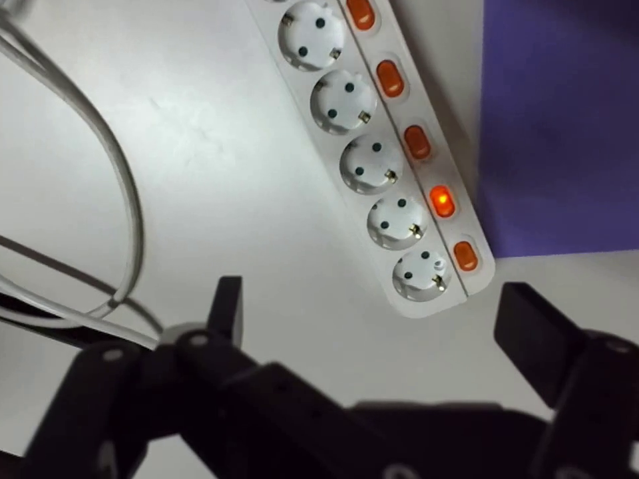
Question: From the camera's point of view, is the end switch at <466, 255> more than 20 cm away? (Y/N)
Answer: Y.

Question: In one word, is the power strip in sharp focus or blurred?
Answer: Sharp

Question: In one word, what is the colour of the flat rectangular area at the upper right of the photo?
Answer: Purple

Question: How far do you reckon the spot at <564, 348> is from the end switch at <466, 255>, in centimetres? Number only.
Answer: 21.2

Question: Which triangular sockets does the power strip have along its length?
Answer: The sockets are round, not triangular.

